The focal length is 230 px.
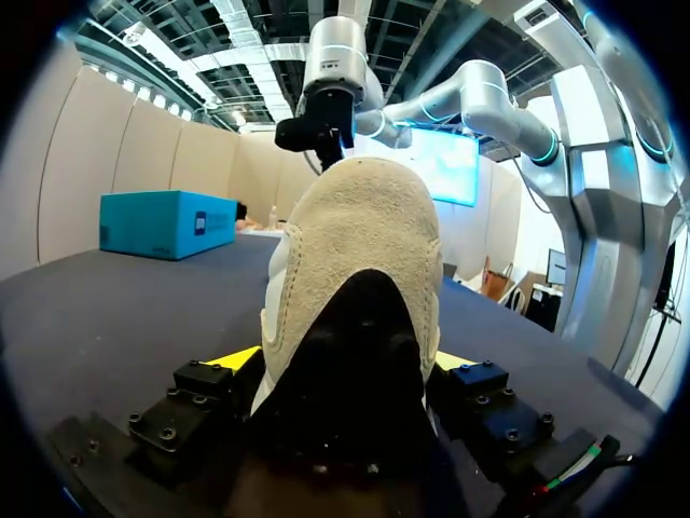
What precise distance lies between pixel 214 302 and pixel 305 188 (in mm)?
2309

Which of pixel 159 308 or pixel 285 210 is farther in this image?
pixel 285 210

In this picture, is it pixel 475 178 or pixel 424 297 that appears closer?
pixel 424 297

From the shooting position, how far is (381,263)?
0.08m

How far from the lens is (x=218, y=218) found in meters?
0.56

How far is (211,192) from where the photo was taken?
7.530ft

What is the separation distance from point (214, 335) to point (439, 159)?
208.8cm

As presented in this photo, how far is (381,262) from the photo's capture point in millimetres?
84

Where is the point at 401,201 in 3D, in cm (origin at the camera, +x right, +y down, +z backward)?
(2.4, -2.6, -8.9)

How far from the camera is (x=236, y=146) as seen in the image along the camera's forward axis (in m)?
2.39

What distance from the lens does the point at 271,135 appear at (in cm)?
229.3

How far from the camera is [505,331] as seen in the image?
0.780 ft

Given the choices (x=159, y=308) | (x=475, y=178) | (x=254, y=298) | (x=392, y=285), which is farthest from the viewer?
(x=475, y=178)

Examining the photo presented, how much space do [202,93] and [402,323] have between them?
6.16 meters

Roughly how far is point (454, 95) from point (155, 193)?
0.71 meters

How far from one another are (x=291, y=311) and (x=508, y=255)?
121.01 inches

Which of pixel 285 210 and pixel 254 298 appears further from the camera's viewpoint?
pixel 285 210

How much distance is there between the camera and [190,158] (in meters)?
1.92

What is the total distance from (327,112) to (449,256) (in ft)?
7.25

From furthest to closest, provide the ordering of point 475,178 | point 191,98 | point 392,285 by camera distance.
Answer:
point 191,98, point 475,178, point 392,285

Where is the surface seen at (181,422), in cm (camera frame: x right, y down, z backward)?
(-4.9, 4.8, -4.3)

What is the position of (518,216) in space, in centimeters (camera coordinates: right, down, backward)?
(226.8, -62.3, -226.8)

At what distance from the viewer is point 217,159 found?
7.248 ft
